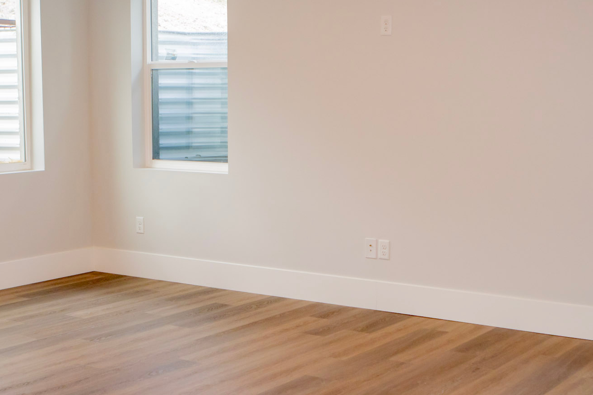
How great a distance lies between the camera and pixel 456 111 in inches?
187

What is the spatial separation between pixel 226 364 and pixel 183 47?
2.76 m

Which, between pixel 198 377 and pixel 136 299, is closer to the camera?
pixel 198 377

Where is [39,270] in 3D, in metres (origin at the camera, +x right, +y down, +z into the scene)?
(-1.86, 0.53, 5.86)

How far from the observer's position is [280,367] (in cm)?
392

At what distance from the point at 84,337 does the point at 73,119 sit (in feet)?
7.18

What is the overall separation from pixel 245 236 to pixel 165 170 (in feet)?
2.74

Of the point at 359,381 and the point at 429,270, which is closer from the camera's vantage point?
the point at 359,381

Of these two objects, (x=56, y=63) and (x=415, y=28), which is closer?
(x=415, y=28)

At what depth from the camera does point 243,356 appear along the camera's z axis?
4.10 m

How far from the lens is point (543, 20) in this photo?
447 cm

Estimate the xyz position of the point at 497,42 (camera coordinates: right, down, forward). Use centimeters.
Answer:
(113, -87, 460)

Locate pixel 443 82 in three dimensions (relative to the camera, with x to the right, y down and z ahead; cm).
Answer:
(86, -67, 479)

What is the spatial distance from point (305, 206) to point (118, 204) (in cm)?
163

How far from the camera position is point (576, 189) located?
14.5 ft

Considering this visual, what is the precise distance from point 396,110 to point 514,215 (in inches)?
37.7

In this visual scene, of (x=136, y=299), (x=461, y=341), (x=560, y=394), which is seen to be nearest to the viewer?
(x=560, y=394)

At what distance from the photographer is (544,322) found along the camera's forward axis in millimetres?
4544

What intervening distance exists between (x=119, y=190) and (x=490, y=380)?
11.2 feet

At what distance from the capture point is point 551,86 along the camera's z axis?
176 inches

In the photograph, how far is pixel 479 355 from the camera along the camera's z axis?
412cm

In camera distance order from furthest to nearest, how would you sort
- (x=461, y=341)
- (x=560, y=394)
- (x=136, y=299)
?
1. (x=136, y=299)
2. (x=461, y=341)
3. (x=560, y=394)

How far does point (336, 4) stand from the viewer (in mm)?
5126
